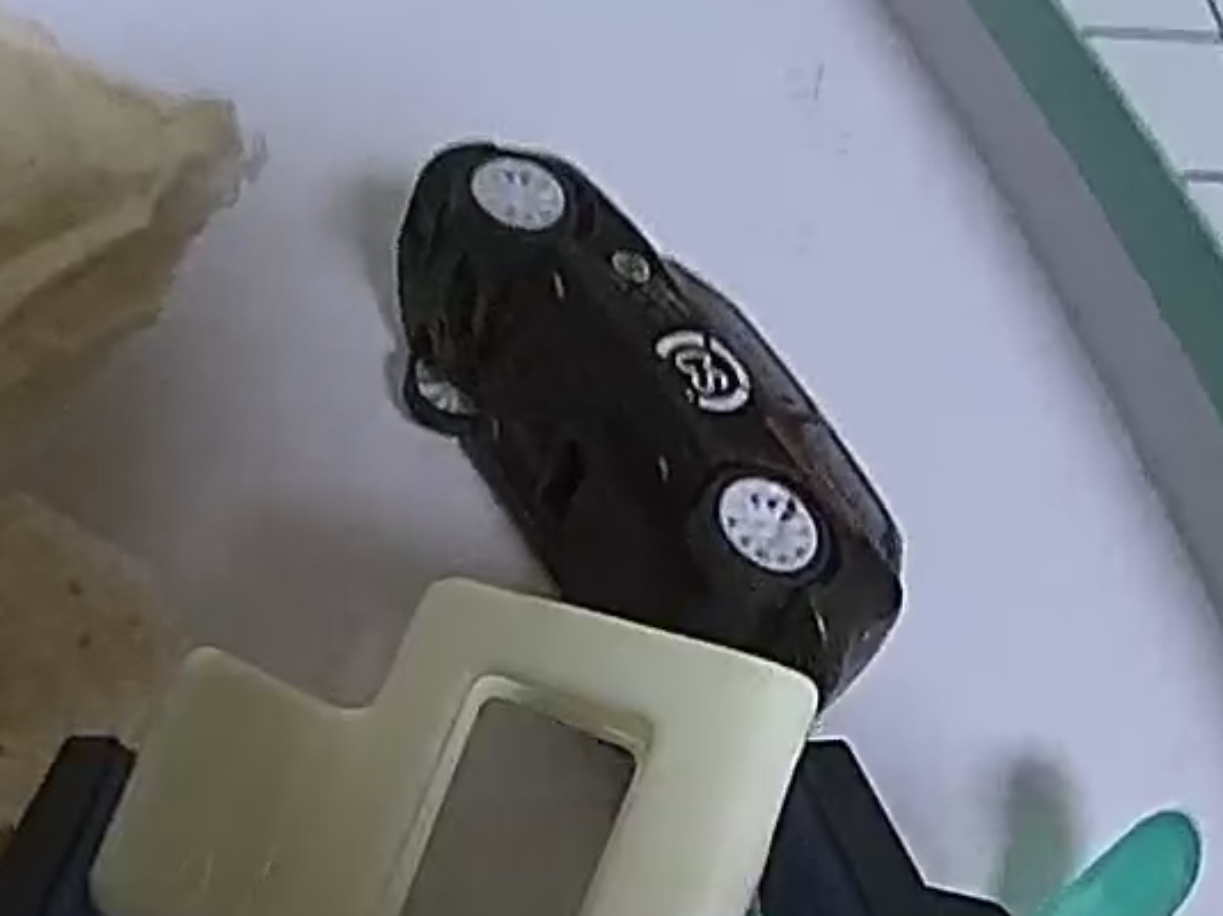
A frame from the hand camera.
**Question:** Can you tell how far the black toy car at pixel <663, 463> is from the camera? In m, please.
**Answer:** 0.132 m

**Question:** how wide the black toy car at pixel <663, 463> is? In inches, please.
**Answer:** 1.3 in

